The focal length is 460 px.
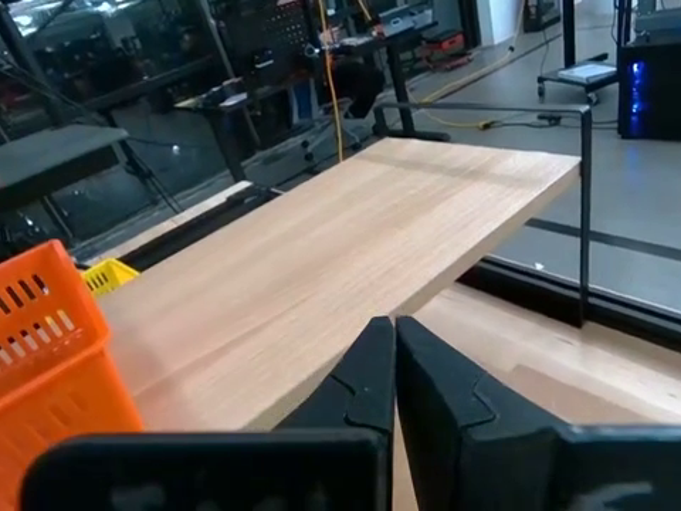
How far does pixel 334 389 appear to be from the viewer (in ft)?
0.226

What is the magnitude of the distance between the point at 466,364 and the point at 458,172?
0.920 feet

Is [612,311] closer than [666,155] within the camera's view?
Yes

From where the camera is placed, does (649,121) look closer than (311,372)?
No

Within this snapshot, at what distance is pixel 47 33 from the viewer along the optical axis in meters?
3.052

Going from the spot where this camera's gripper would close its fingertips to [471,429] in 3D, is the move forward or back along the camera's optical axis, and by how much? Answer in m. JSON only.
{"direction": "back", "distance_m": 0.051}

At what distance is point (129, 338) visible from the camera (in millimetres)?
272

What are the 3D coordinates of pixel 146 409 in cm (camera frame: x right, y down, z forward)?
(-9.0, 7.2, 21.7)

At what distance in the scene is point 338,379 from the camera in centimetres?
7.3

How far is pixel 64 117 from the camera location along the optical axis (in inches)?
58.17

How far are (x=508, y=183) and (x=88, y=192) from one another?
12.720 ft

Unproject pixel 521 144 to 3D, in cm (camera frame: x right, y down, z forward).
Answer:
(120.8, -74.3, 303.0)

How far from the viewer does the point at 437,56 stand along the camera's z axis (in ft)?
16.683

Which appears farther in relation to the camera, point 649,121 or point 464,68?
point 464,68

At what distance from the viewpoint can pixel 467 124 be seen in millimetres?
3567

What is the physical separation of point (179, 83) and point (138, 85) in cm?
28.7

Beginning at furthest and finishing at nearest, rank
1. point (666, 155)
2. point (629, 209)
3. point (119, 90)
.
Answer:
point (119, 90), point (666, 155), point (629, 209)

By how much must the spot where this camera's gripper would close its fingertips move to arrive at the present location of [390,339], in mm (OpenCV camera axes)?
(-4, -3, -19)

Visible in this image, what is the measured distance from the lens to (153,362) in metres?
0.247

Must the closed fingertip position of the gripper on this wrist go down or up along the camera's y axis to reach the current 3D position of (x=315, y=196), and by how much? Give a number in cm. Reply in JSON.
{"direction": "up", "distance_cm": 6.7}

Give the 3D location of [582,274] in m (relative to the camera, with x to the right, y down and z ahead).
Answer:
(0.191, 0.015, 0.356)

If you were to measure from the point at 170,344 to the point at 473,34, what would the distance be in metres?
5.657

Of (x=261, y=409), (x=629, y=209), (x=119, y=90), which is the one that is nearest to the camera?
(x=261, y=409)

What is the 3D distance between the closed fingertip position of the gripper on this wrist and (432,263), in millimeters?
148

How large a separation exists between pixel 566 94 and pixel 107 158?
3.441 m

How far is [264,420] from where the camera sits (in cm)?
19.6

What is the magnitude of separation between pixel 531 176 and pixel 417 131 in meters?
3.567
